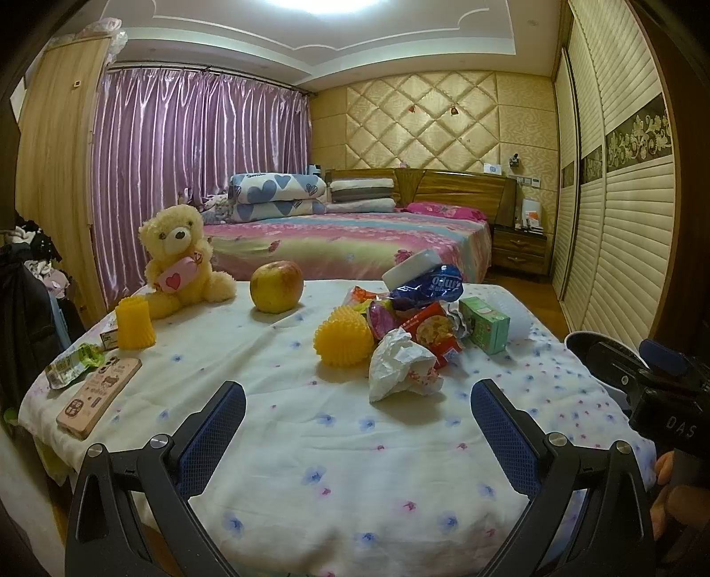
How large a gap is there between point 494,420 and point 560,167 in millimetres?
2966

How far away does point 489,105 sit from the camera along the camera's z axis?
6.589 feet

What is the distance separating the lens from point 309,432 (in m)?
0.217

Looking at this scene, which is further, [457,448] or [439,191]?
[439,191]

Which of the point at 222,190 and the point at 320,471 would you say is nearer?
the point at 320,471

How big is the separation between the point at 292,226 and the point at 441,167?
6.540ft

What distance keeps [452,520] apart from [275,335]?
31.0 cm

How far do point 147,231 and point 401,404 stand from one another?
1.674 ft

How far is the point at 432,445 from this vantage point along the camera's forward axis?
0.201m

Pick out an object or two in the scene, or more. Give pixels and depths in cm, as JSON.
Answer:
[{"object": "crumpled white wrapper", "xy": [402, 364], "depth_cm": 23.2}, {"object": "red snack packet", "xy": [434, 332], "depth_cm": 30.1}, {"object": "counter", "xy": [336, 478], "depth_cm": 17.4}]

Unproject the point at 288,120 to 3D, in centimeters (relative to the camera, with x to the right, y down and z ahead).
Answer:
(-88.2, -227.3, 273.8)

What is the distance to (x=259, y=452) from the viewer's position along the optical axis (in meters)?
0.190

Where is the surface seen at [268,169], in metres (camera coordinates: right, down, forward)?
(-1.042, -1.542, 2.743)

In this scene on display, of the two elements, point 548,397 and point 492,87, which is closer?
point 548,397

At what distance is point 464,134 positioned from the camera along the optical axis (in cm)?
228.2

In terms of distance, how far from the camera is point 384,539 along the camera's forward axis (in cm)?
12.7

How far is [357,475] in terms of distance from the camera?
177mm

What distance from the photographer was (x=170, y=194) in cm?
185.4
